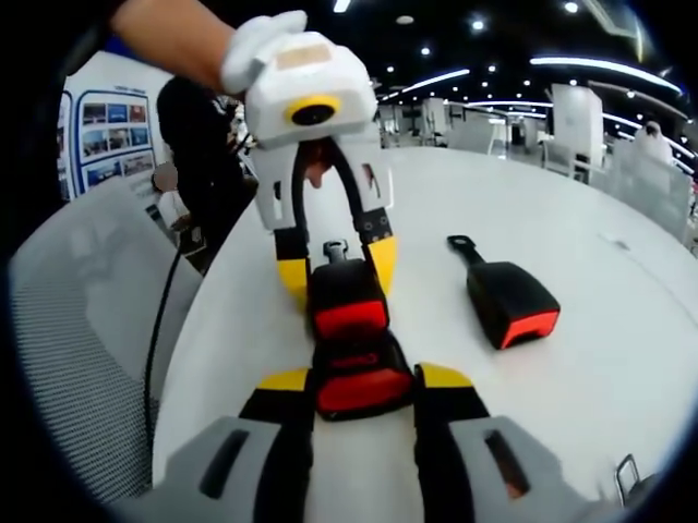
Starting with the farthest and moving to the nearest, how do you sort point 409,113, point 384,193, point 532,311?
1. point 409,113
2. point 384,193
3. point 532,311

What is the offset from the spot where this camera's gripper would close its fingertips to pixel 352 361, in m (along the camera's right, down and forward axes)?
(-0.006, -0.016, -0.021)

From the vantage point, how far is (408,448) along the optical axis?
0.274 ft

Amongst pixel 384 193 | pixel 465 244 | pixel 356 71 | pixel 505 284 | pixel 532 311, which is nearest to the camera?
pixel 356 71

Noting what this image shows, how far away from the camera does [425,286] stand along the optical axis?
0.618ft

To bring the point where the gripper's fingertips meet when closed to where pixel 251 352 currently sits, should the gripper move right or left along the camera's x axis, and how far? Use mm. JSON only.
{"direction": "left", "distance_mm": 81}

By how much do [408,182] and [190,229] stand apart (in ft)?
4.942

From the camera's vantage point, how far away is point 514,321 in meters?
0.106

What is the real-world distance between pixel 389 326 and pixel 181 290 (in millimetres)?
248

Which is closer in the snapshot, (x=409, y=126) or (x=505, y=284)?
(x=505, y=284)

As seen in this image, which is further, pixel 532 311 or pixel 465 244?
pixel 465 244

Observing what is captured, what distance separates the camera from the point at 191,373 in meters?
0.128

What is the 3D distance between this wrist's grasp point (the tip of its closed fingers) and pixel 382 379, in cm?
3.2

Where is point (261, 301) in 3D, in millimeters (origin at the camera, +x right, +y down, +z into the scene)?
(-88, 32, 197)

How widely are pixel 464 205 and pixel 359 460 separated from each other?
14.58 inches

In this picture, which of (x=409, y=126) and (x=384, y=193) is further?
(x=409, y=126)

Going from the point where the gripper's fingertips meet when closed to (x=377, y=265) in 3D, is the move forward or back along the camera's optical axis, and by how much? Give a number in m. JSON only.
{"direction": "forward", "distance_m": 0.043}

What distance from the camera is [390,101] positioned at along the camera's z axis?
16.017ft

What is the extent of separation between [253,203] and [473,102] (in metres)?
6.270

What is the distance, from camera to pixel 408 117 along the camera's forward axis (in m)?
4.973

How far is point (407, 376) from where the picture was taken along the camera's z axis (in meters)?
0.099

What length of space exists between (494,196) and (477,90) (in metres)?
6.232

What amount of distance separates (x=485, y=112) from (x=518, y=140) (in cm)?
107.4

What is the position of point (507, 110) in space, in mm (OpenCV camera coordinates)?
(3711, -3846, 3773)

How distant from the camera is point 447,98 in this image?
14.344 ft

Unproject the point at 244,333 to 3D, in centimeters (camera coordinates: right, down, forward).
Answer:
(-9.0, 5.4, 16.3)

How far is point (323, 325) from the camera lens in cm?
13.2
